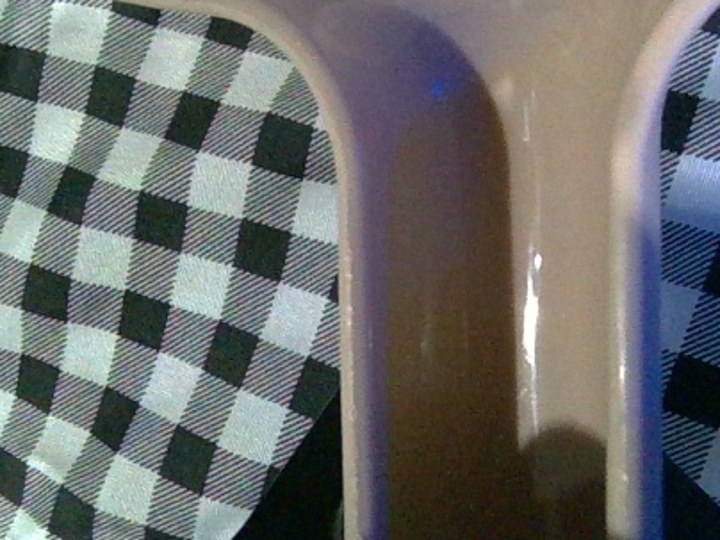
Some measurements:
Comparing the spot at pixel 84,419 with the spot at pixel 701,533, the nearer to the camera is the spot at pixel 701,533.
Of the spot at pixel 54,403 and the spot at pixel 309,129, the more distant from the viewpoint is the spot at pixel 54,403.
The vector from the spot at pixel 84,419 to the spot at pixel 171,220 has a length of 1.8 inches.
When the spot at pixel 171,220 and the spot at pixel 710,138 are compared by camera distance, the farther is the spot at pixel 171,220.
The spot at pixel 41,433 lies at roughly 6.0 inches from the camera.
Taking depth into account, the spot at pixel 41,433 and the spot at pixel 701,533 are 5.1 inches apart.
